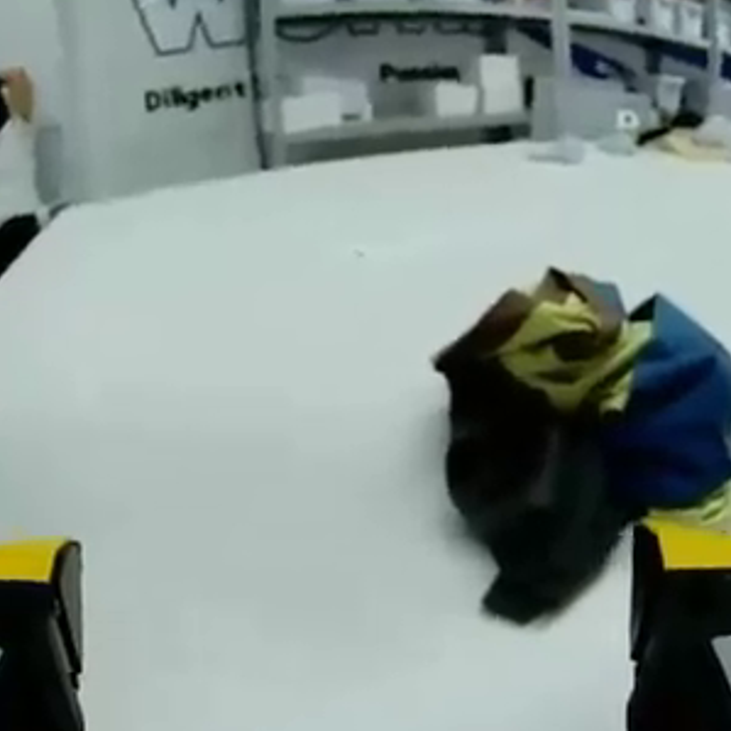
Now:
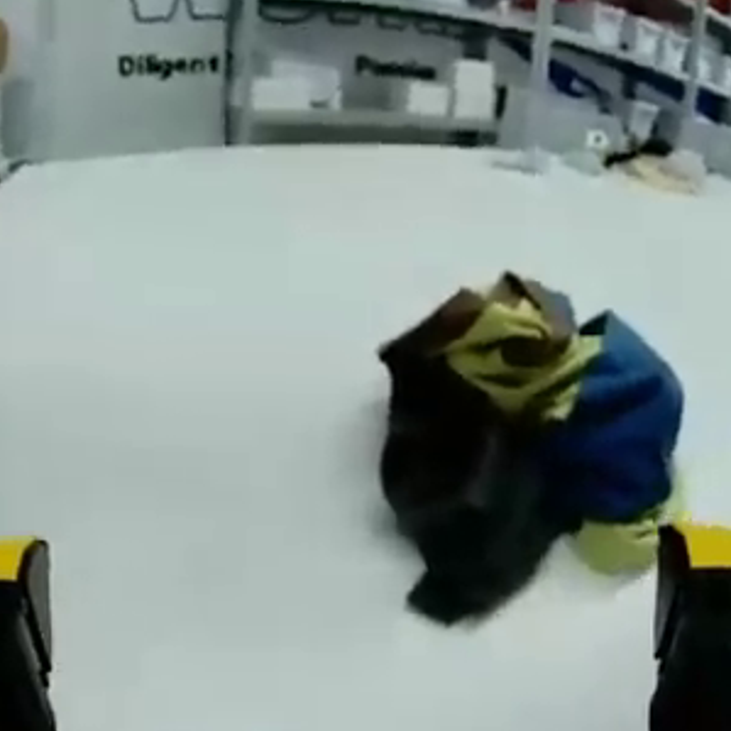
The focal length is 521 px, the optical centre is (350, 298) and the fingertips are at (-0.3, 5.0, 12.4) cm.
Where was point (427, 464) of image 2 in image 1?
[492, 465]
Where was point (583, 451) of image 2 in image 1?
[641, 438]
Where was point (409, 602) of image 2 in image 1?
[483, 604]
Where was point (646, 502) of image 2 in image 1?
[711, 484]
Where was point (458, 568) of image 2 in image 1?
[529, 568]
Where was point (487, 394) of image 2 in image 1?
[544, 392]
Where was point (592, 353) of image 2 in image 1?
[643, 339]
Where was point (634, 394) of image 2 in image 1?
[687, 377]
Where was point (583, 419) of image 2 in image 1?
[639, 407]
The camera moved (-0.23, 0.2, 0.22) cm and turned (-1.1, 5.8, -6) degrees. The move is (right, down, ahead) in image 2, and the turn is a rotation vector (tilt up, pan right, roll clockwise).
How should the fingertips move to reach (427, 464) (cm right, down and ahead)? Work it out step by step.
Match in image 1: (492, 465)
Lens distortion: too large to triangulate
Depth: about 23.2 cm
Right of the camera: about 3.6 cm
Down from the camera: about 7.7 cm
Offset = (right, down, depth) - fingertips = (3.6, 7.7, 23.2) - (-0.3, 5.0, 12.4) = (3.9, 2.7, 10.8) cm
Between the fingers? no
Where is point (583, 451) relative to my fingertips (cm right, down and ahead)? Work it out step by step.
Match in image 1: (641, 438)
Lens distortion: too large to triangulate
Depth: about 22.3 cm
Right of the camera: about 11.1 cm
Down from the camera: about 7.2 cm
Offset = (right, down, depth) - fingertips = (11.1, 7.2, 22.3) - (-0.3, 5.0, 12.4) = (11.4, 2.2, 9.9) cm
Between the fingers? no
